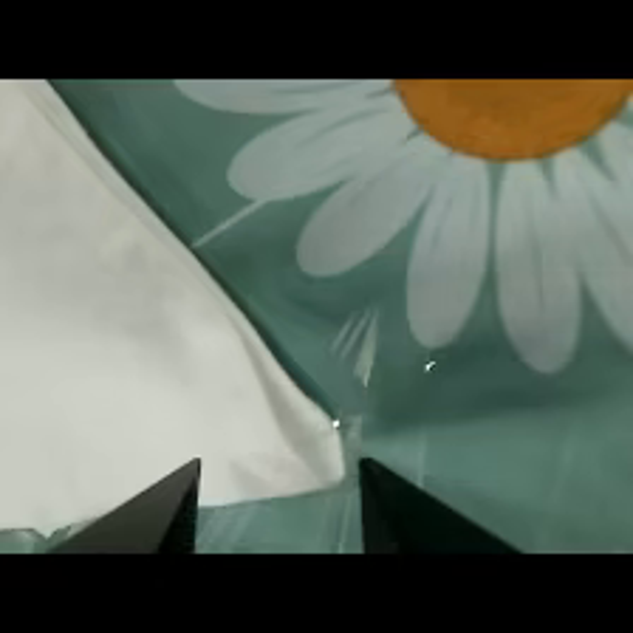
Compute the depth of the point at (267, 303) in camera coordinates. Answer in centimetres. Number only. 17.2
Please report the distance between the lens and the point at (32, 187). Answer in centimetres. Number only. 18.2
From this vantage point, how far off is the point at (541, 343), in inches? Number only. 5.6
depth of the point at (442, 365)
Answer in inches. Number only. 6.3
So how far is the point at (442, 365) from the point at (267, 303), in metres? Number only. 0.048
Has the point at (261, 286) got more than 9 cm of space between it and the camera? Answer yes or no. Yes.
